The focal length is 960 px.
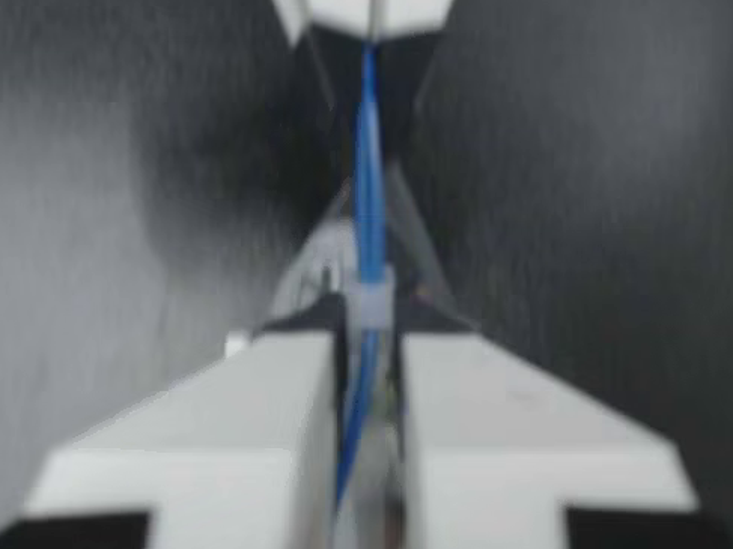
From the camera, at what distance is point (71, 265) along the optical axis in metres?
0.309

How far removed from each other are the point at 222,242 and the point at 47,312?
0.196 feet

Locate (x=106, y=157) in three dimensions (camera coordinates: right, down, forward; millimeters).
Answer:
(-87, -39, 320)

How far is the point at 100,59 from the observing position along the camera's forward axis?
1.080 ft

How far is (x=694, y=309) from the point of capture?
1.086 feet

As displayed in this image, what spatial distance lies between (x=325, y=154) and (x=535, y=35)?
9.2cm

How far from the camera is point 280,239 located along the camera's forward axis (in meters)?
0.320

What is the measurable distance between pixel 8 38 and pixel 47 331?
0.104 meters

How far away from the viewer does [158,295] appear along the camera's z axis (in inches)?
12.21

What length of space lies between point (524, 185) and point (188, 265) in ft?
0.390

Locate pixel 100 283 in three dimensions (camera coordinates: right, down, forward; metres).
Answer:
(-0.086, 0.003, 0.309)

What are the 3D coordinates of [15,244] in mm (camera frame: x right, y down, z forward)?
(-113, -10, 309)

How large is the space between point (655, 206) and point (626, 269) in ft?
0.088

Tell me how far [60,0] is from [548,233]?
18.8 centimetres

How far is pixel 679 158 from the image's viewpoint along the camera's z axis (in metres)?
0.346

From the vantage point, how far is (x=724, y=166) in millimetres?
348

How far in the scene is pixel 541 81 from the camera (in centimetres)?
34.8

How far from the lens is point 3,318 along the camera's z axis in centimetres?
30.2
